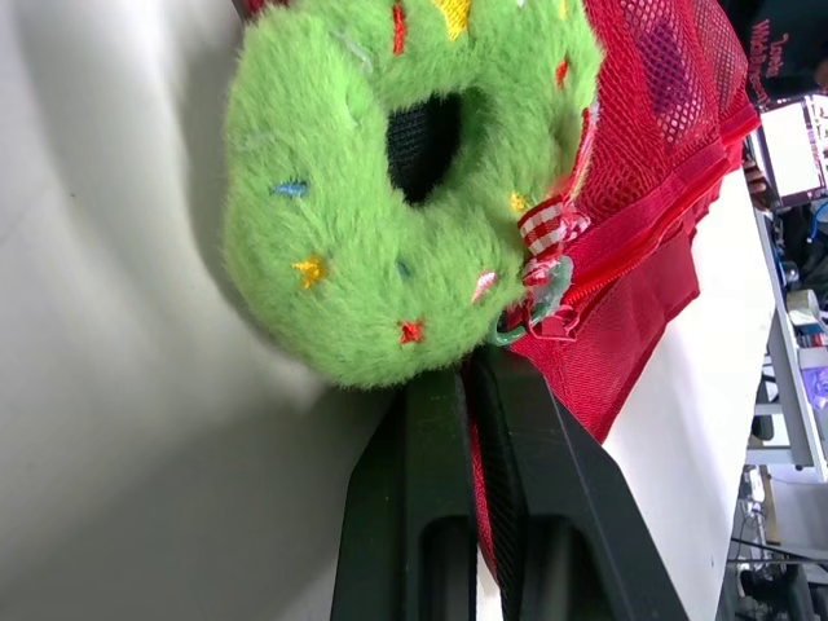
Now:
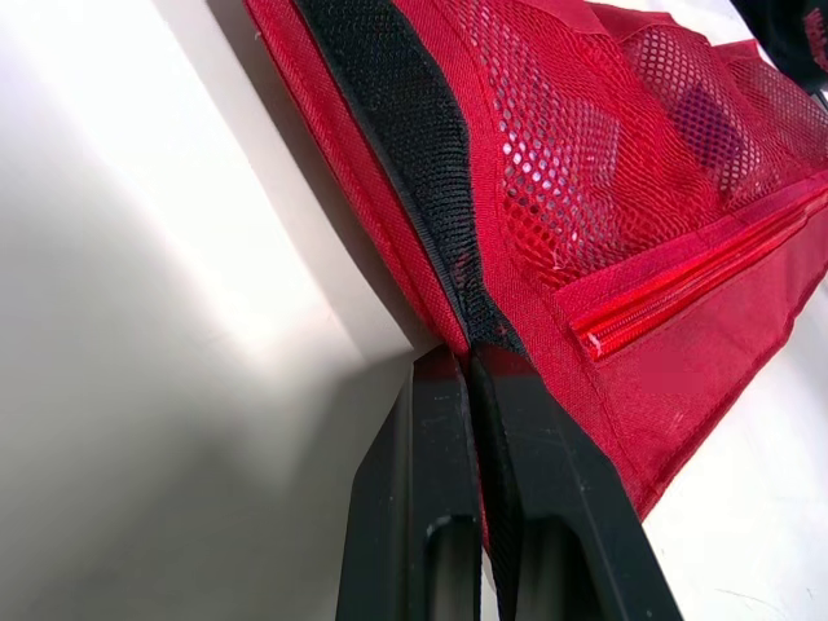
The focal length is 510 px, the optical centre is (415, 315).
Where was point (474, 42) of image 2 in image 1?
out of view
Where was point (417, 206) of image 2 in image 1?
moved
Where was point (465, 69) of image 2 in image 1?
out of view
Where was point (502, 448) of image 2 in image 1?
on the gripper
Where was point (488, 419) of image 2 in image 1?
on the gripper
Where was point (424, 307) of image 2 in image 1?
moved
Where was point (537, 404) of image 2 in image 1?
on the gripper
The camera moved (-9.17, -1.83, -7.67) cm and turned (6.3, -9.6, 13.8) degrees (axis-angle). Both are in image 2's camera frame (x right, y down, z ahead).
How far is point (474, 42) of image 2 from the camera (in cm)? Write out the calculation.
Match in image 1: out of view, so can't triangulate
Depth ≈ 12.4 cm
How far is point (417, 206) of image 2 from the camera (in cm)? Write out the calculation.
Match in image 1: it moved, so can't triangulate
Depth ≈ 8.9 cm
